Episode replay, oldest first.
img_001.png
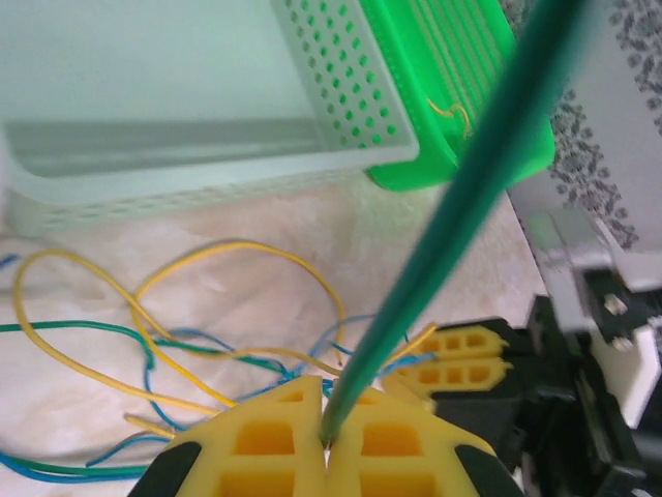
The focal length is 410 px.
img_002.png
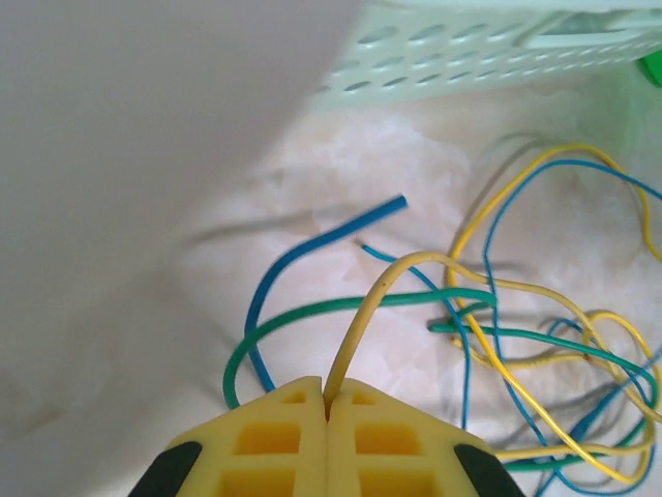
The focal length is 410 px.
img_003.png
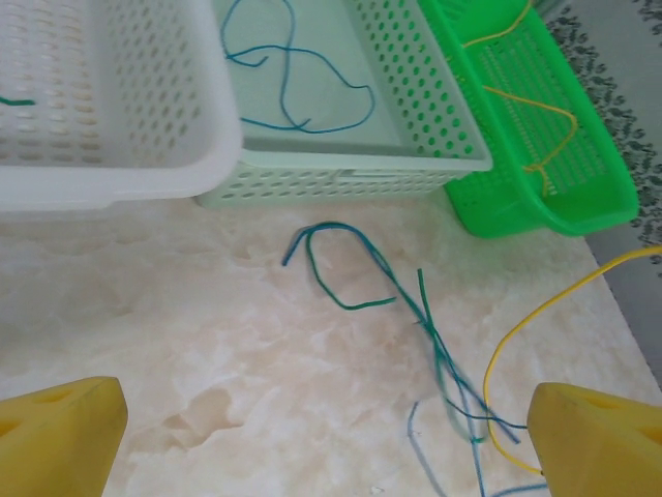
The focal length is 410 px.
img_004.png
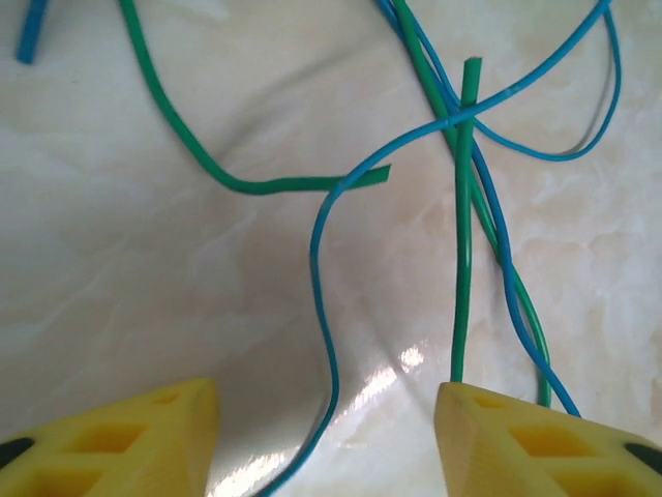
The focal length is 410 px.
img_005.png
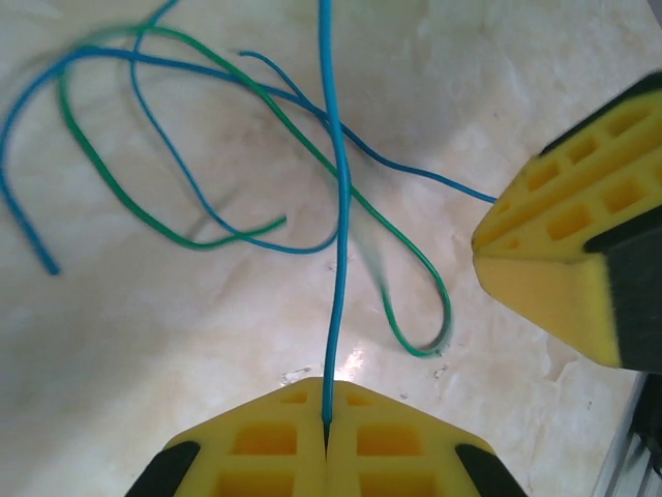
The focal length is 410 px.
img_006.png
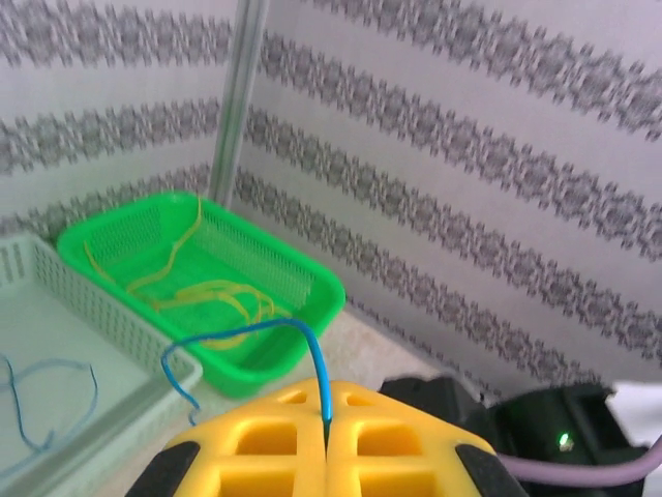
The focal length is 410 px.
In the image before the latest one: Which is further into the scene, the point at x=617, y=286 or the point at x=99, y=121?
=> point at x=99, y=121
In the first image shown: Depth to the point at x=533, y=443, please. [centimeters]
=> 18.0
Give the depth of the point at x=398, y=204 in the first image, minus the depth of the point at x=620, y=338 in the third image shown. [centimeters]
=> -12.7
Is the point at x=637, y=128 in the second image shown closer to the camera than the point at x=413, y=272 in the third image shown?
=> Yes
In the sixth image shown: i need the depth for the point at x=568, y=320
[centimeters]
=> 62.7
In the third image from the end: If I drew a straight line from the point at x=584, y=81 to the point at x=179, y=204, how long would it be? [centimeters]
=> 14.2
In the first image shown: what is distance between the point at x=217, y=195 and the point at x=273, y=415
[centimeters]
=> 19.0
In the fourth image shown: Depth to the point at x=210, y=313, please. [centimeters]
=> 10.0
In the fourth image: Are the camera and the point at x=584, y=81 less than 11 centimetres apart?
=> No
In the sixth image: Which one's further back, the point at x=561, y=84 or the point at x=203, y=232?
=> point at x=203, y=232
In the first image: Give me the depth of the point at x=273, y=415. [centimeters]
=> 7.3
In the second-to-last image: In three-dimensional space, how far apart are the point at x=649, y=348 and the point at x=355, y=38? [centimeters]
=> 18.5
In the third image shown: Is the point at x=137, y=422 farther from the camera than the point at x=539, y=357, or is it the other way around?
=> point at x=539, y=357
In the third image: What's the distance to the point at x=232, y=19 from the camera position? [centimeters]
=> 37.2
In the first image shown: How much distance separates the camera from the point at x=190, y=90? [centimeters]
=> 28.6
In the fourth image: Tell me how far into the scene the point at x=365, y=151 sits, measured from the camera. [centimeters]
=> 11.3
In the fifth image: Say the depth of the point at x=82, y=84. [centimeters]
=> 14.5
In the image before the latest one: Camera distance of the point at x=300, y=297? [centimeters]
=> 17.3
